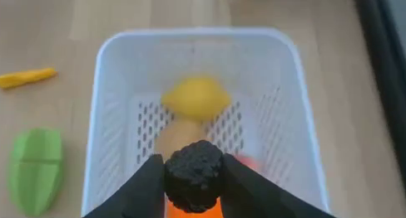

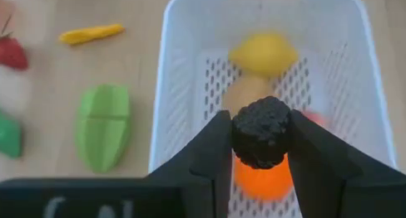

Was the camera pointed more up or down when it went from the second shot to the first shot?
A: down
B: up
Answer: B
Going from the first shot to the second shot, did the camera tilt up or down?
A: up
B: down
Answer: B
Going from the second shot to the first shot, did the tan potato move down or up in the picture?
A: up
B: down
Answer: B
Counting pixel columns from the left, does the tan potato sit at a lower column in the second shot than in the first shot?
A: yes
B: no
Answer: B
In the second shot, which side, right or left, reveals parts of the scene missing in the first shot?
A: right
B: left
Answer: B
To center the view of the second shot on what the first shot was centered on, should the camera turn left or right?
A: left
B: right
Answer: B
